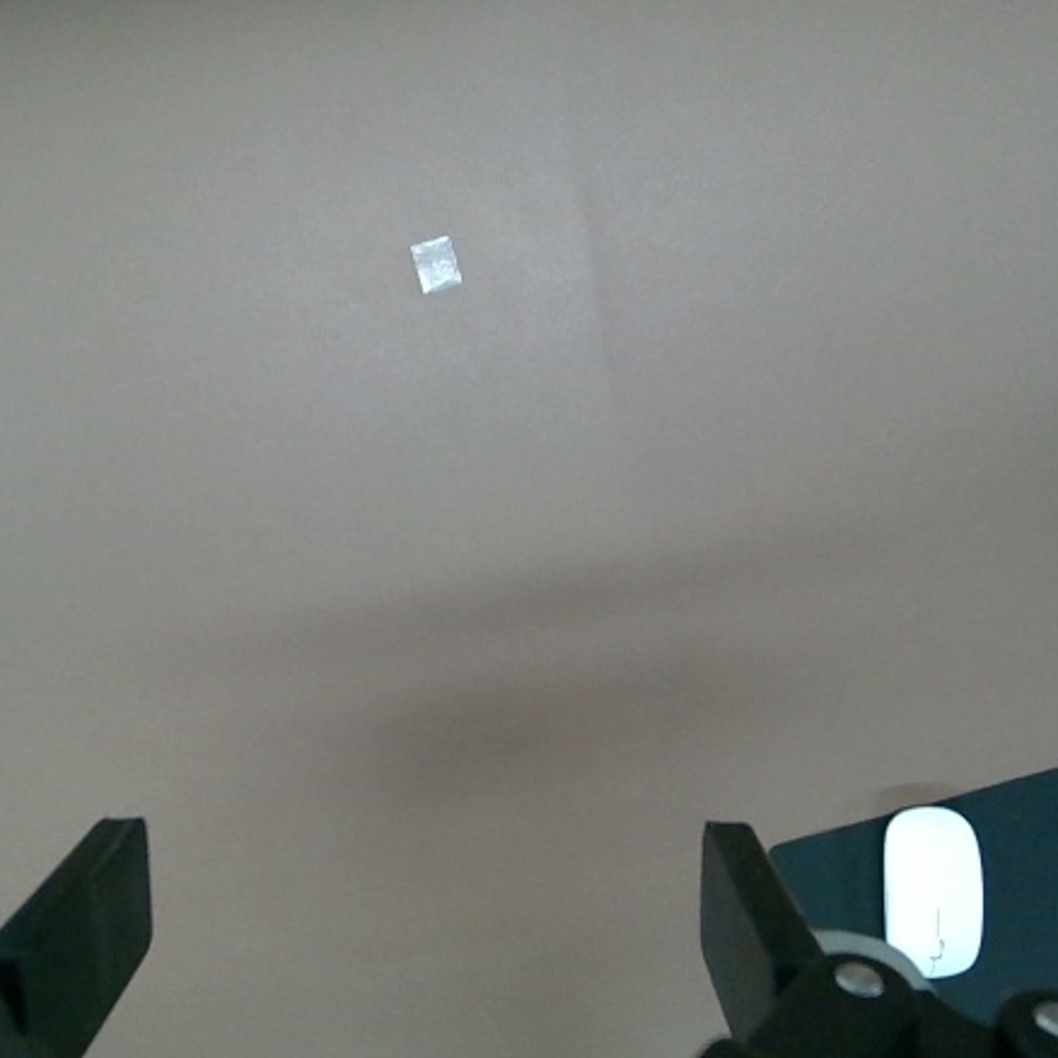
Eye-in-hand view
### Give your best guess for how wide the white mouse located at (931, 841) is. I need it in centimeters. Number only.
6

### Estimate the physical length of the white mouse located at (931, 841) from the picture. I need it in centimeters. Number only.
10

